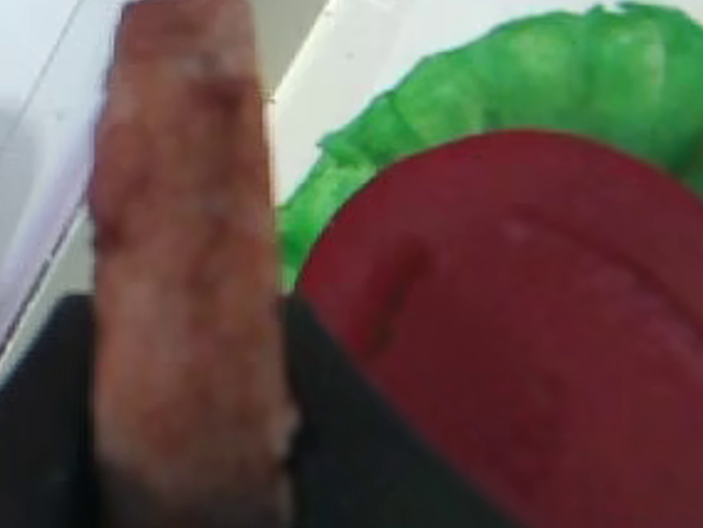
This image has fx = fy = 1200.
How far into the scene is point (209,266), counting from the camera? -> 0.089 meters
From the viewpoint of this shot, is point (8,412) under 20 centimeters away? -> Yes
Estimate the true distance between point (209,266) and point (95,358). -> 0.014 meters
